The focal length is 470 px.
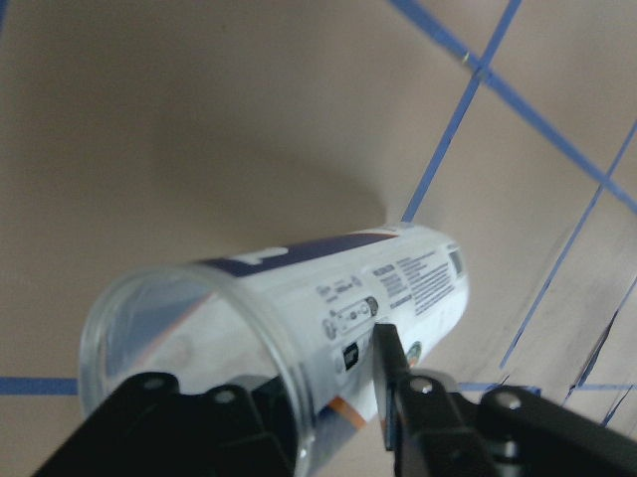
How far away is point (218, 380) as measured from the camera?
19.8 centimetres

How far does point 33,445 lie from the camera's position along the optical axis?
23.5 centimetres

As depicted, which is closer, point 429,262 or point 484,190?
point 429,262

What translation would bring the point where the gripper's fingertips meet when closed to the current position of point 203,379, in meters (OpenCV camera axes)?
(-0.062, 0.020, 0.032)

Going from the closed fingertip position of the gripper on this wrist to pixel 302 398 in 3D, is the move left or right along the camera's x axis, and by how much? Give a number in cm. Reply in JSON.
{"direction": "left", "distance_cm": 1.8}

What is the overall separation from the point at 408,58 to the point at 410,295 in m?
0.150

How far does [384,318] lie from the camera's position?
0.164m

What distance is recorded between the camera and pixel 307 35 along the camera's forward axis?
0.740 feet

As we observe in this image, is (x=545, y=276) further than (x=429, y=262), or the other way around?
(x=545, y=276)

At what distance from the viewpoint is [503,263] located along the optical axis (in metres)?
0.418

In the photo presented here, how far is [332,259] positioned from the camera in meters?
0.168

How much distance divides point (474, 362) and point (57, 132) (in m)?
0.413

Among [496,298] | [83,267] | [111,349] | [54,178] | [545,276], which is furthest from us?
[545,276]

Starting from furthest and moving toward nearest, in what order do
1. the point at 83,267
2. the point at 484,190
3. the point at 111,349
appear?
the point at 484,190 → the point at 83,267 → the point at 111,349

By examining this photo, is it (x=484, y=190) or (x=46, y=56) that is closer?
(x=46, y=56)

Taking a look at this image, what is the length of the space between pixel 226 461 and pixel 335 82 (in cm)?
20.1

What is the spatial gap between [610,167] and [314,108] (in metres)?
0.357

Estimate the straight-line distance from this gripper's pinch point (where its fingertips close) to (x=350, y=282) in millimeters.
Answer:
23

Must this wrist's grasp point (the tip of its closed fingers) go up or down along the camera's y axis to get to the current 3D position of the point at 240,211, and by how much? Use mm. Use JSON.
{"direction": "up", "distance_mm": 52}

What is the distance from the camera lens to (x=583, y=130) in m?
0.403

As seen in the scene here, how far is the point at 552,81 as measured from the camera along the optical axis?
35.0 centimetres

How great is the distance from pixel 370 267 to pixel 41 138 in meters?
0.138

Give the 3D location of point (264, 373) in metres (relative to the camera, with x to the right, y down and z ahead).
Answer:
(-0.028, 0.062, 0.211)

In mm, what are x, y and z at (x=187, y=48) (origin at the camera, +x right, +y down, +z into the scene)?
(-59, -81, 198)

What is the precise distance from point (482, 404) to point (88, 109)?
17.9cm

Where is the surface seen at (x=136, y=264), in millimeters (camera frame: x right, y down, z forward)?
(-92, 14, 226)

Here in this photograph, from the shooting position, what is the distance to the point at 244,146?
0.232 m
